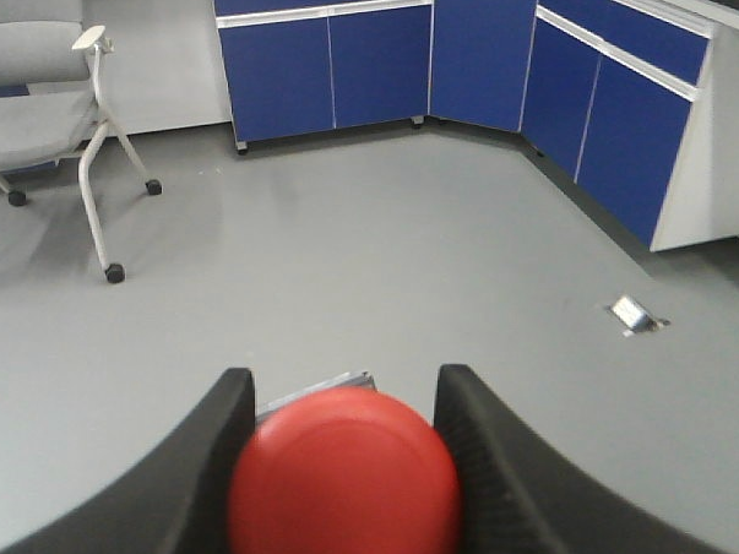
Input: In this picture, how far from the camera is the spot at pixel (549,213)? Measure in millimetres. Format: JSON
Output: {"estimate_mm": 2003}
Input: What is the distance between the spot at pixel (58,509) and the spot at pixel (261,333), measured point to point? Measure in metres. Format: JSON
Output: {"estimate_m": 0.594}
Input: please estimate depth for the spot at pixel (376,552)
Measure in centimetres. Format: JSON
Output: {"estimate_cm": 10.1}
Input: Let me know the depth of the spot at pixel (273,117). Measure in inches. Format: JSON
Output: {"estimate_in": 91.9}
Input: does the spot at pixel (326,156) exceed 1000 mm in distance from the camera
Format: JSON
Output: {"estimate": true}
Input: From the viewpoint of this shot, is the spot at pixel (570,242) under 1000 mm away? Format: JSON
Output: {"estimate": false}
